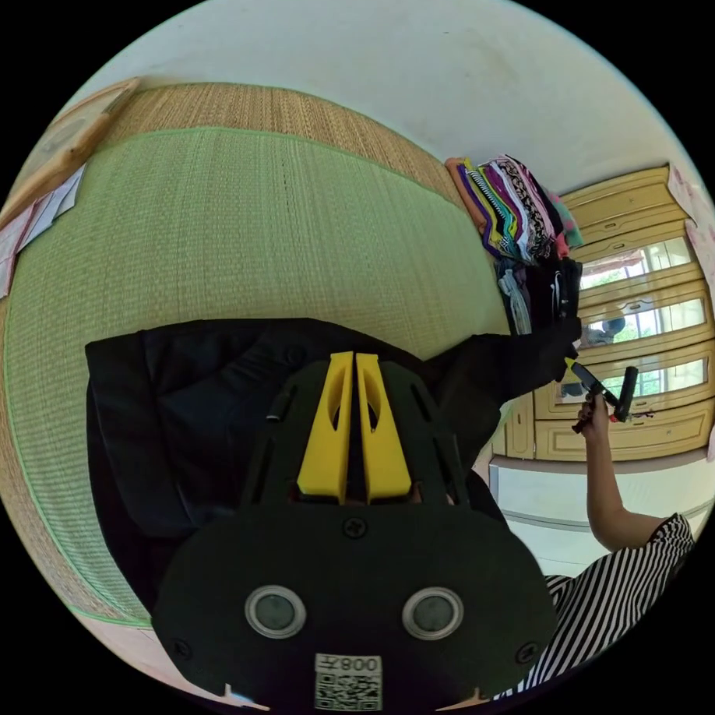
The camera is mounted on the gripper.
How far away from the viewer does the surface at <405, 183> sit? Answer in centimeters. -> approximately 51.5 centimeters
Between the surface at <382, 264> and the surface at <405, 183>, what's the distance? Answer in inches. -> approximately 14.2 inches
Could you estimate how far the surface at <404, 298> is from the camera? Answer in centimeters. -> approximately 42.1 centimeters
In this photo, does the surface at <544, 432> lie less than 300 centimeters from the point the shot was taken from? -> yes
